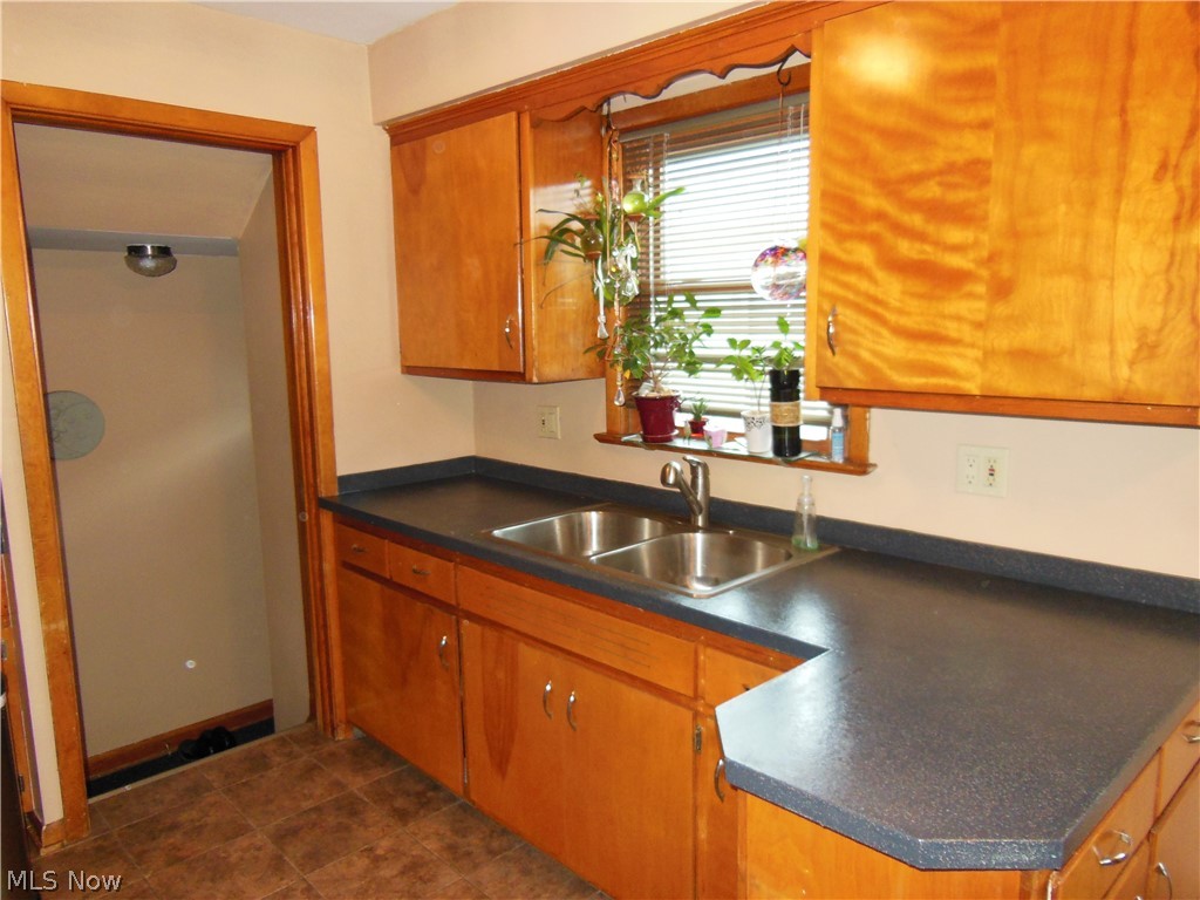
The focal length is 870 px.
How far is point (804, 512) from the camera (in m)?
2.181
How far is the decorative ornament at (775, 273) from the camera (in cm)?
200.6
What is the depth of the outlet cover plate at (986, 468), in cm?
198.8
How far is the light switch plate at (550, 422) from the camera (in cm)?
308.4
